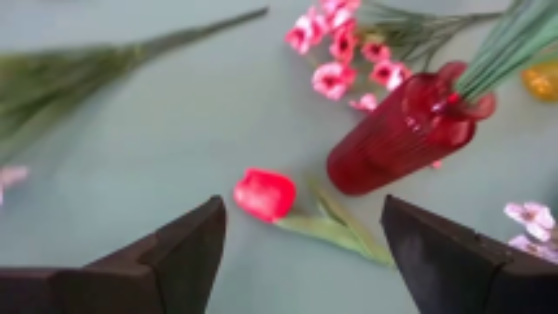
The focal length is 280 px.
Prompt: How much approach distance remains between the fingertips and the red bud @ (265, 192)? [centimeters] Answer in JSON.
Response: {"value_cm": 9.5}

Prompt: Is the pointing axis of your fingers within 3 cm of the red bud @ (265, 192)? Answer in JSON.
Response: {"value": false}

